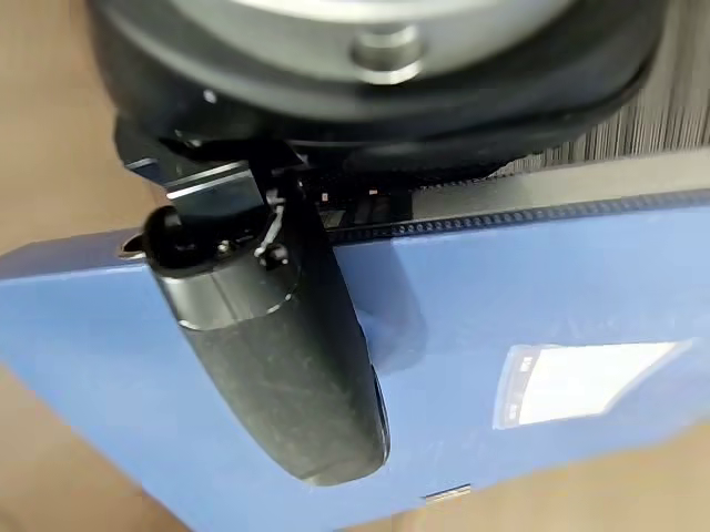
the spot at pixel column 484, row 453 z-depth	0.178 m.
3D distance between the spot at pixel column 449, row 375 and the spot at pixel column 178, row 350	0.098 m.
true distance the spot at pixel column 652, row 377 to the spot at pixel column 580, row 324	0.061 m.
